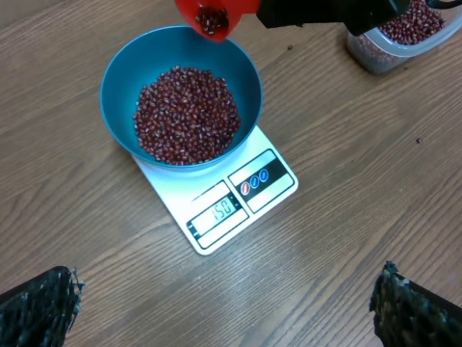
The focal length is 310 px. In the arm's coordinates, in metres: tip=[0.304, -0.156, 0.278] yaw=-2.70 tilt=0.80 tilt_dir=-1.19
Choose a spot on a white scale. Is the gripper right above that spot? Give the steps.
White scale: at (242, 197)
Spot straight below the gripper: (210, 285)
Gap right in the picture ~ 0.035 m
Gap up in the picture ~ 0.101 m
Picture right, in the arm's axes = (cos(yaw), sin(yaw)) = (cos(-2.70), sin(-2.70)) = (-0.904, -0.427)
Picture up, in the arm's axes = (-sin(yaw), cos(yaw)) = (0.427, -0.904)
Move = gap right * picture right + gap up * picture up = 0.035 * (-0.904, -0.427) + 0.101 * (0.427, -0.904) = (0.011, -0.106) m
Target = tip + move = (0.304, -0.156) + (0.011, -0.106) = (0.315, -0.262) m
Length of the move = sqrt(0.011**2 + (-0.106)**2) = 0.107 m
Lined up (within 0.02 m)? 0.107 >= 0.02, so no
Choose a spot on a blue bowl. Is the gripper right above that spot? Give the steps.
Blue bowl: at (119, 78)
Spot straight below the gripper: (210, 285)
Gap right in the picture ~ -0.107 m
Gap up in the picture ~ 0.213 m
Picture right, in the arm's axes = (cos(yaw), sin(yaw)) = (cos(-2.70), sin(-2.70)) = (-0.904, -0.427)
Picture up, in the arm's axes = (-sin(yaw), cos(yaw)) = (0.427, -0.904)
Move = gap right * picture right + gap up * picture up = -0.107 * (-0.904, -0.427) + 0.213 * (0.427, -0.904) = (0.188, -0.147) m
Target = tip + move = (0.304, -0.156) + (0.188, -0.147) = (0.492, -0.303) m
Length of the move = sqrt(0.188**2 + (-0.147)**2) = 0.239 m
Lined up (within 0.02 m)? 0.239 >= 0.02, so no
